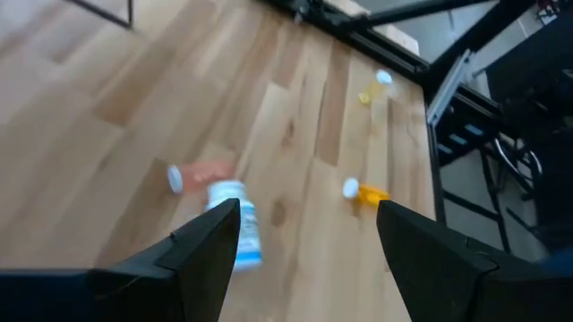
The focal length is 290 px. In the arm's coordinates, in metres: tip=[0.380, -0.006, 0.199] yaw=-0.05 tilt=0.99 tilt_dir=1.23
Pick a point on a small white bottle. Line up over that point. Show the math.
Small white bottle: at (224, 189)
Where the gripper would land: (211, 295)
Error right in the image: about -0.008 m (measured parallel to the ground, though from here the point appears right of the landing spot)
Error up in the image: about 0.094 m
Image right, in the arm's axes = (cos(yaw), sin(yaw)) = (cos(-0.05), sin(-0.05)) = (0.999, -0.050)
Image up, in the arm's axes = (-sin(yaw), cos(yaw)) = (0.050, 0.999)
Move = error right * image right + error up * image up = -0.008 * (0.999, -0.050) + 0.094 * (0.050, 0.999) = (-0.003, 0.094) m
Target = tip + move = (0.380, -0.006) + (-0.003, 0.094) = (0.377, 0.088) m
Distance to move = sqrt((-0.003)^2 + 0.094^2) = 0.094 m
Lined up before the move (within 0.02 m)? 0.094 >= 0.02, so no
